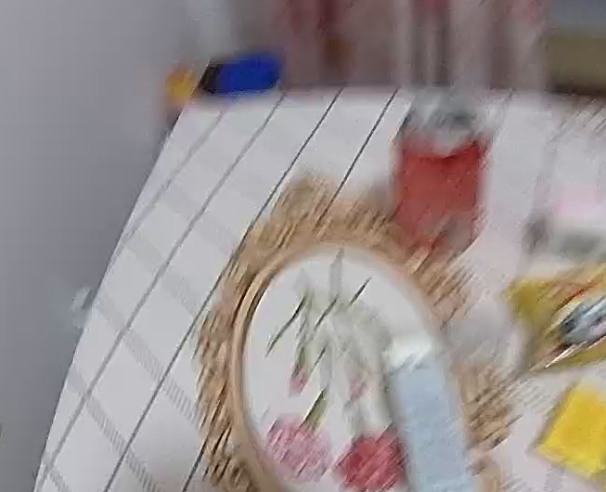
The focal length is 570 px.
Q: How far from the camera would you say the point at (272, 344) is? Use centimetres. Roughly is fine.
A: 41 centimetres
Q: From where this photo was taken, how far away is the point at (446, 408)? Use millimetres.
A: 318 millimetres
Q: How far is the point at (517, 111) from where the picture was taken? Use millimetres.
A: 538 millimetres
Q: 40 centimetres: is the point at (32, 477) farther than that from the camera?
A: Yep
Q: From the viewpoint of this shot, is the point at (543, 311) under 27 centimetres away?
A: Nope
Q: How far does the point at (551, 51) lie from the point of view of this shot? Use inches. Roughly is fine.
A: 54 inches
